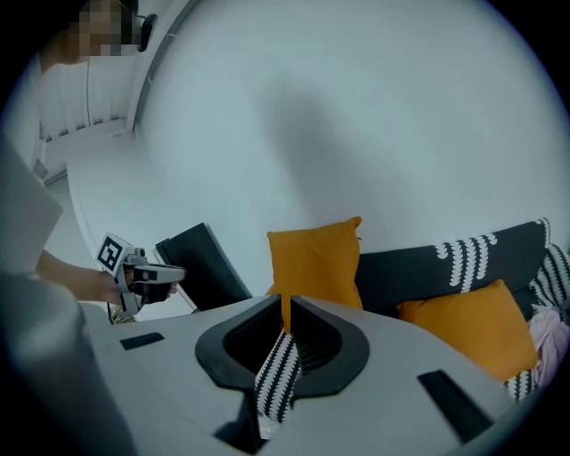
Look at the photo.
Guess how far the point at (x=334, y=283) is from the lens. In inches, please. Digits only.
15.3

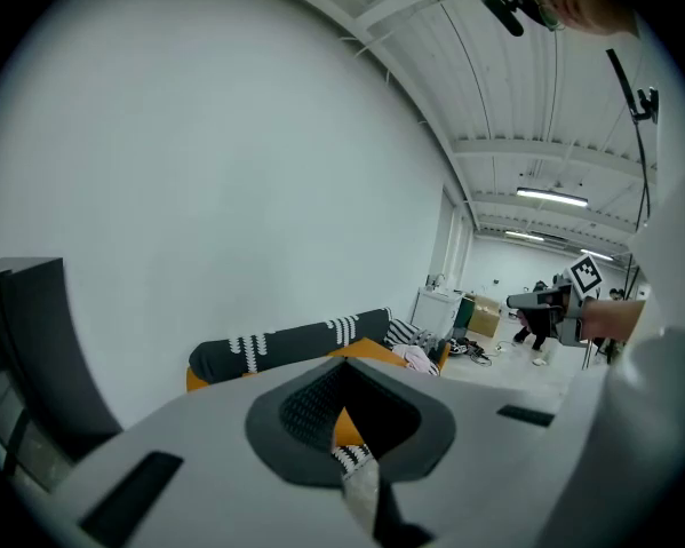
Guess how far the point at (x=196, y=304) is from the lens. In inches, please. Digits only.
23.4

